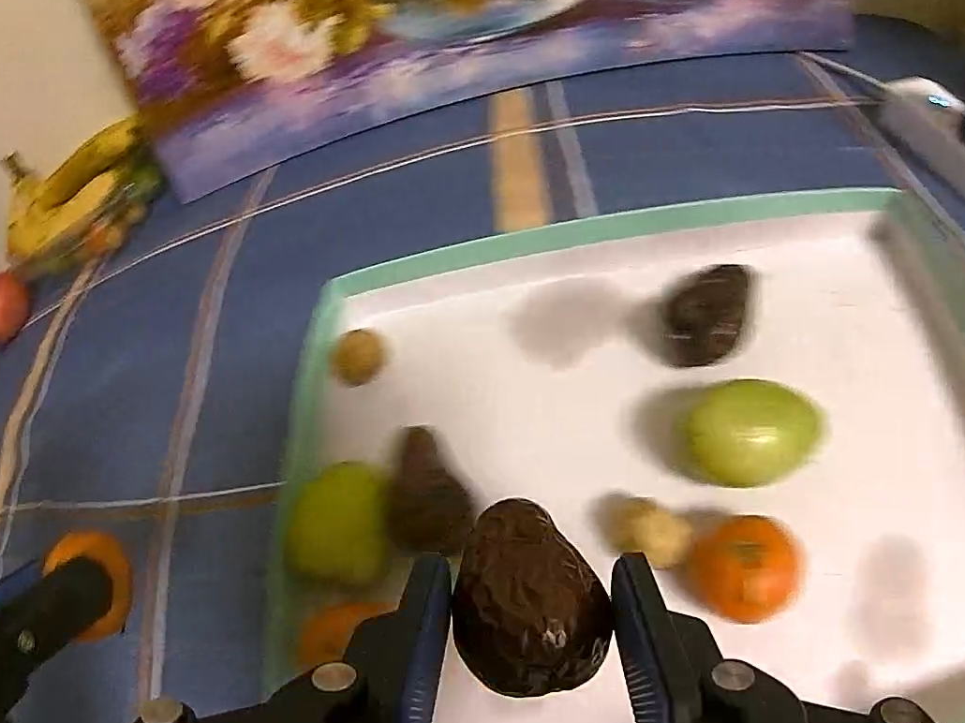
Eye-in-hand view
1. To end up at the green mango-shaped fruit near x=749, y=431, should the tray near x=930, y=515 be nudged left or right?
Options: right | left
left
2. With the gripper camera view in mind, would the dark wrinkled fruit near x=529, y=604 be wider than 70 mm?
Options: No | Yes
No
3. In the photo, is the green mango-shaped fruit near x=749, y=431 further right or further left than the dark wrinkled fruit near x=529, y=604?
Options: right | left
right
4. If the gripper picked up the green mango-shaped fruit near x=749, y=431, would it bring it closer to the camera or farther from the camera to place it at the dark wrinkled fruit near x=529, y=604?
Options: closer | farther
closer
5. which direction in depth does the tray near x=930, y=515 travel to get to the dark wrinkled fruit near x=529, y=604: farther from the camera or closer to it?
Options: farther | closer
closer
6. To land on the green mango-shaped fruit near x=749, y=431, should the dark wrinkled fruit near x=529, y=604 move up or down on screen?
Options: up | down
up
